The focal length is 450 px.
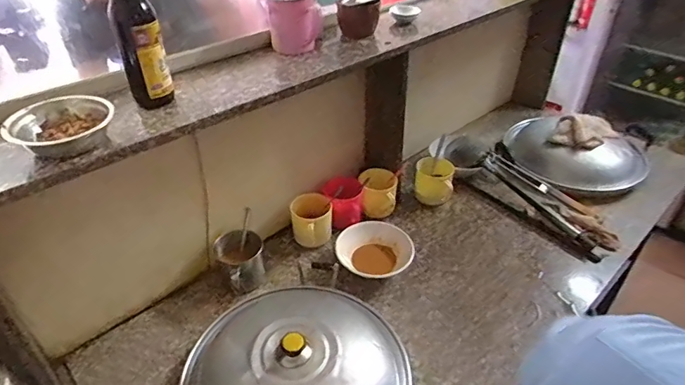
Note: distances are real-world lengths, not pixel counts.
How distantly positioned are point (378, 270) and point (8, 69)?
1429 mm

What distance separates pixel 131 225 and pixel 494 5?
1177mm

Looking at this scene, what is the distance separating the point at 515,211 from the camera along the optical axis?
120.0cm

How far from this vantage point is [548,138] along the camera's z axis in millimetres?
1299

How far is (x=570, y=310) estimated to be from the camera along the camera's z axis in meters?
0.971

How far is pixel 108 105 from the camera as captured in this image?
62.3cm

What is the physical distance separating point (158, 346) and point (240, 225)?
0.286m

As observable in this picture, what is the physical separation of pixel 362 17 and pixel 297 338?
0.663 m

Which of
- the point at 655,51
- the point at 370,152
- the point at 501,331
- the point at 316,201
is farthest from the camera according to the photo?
the point at 655,51

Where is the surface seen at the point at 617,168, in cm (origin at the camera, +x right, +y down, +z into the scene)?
(78.5, -6.9, 129.5)

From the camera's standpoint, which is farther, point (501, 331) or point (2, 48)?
point (2, 48)

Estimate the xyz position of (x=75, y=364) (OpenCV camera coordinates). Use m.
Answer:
(-0.493, 0.319, 0.839)

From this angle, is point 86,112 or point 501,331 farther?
point 501,331

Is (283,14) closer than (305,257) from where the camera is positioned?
Yes

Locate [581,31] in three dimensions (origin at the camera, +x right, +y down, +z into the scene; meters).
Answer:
(1.293, -0.874, 2.462)

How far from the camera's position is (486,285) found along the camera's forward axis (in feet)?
3.266

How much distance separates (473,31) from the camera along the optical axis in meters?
1.396

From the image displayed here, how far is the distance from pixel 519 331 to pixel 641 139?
916 mm

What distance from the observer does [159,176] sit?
0.917m

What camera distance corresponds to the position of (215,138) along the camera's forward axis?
0.903 m

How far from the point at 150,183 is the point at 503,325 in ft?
2.523

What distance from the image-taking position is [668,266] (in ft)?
6.348

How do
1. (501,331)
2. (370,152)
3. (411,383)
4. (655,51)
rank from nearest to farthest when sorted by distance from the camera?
(411,383) → (501,331) → (370,152) → (655,51)
